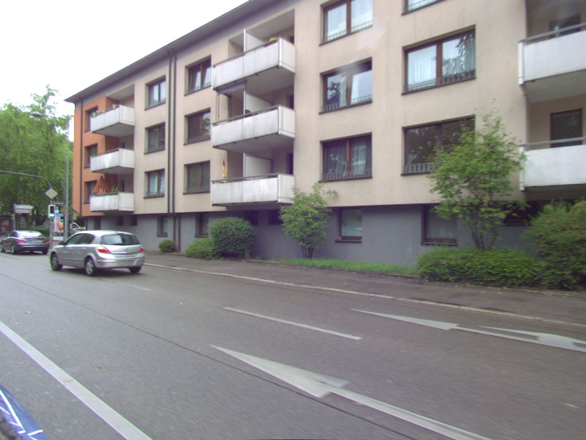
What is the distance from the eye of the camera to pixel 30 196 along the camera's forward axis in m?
46.6

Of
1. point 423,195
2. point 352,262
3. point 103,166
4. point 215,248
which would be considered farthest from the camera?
point 103,166

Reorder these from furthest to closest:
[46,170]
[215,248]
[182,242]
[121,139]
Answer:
[46,170] > [121,139] > [182,242] > [215,248]

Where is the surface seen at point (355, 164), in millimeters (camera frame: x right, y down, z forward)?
(2476, -2143, 14378)

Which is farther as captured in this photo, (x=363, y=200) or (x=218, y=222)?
(x=218, y=222)

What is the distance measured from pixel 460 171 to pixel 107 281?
10869 millimetres

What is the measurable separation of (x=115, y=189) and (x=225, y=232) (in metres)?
15.3

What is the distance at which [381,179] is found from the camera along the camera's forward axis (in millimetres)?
13151

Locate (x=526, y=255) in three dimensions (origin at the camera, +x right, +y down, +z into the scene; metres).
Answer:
(6.06, 0.88, 9.42)

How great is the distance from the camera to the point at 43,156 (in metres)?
42.6

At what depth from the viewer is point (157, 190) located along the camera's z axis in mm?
22871

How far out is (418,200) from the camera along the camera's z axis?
12293 millimetres

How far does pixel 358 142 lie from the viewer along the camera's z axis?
14.4 meters

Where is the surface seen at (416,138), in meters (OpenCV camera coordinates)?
(5.11, -3.29, 15.03)

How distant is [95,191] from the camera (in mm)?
26089

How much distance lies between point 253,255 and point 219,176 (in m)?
4.40

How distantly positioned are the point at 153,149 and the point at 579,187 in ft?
73.7

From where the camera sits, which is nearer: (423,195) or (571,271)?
(571,271)

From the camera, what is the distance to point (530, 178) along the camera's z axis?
9518 millimetres

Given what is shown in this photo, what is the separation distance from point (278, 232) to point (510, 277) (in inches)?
384

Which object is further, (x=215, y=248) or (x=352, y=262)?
(x=215, y=248)

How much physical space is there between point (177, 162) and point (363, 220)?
12105mm

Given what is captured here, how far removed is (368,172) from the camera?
14018mm
